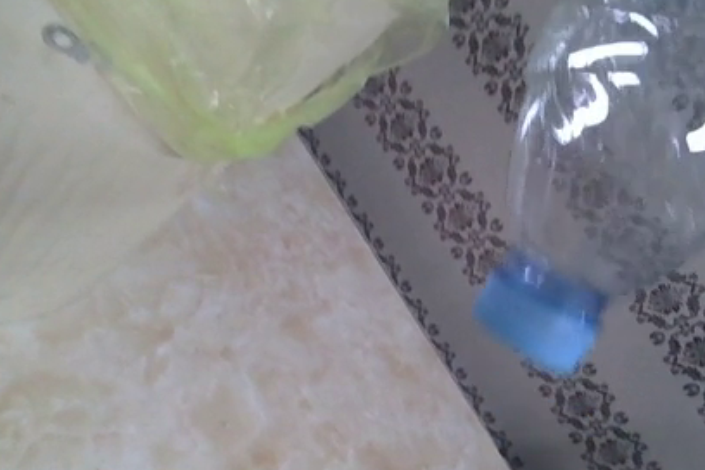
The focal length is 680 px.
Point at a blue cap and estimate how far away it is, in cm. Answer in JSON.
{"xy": [543, 313], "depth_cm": 16.9}
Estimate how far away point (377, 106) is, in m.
0.76
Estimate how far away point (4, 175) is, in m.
0.28
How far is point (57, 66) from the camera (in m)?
0.23
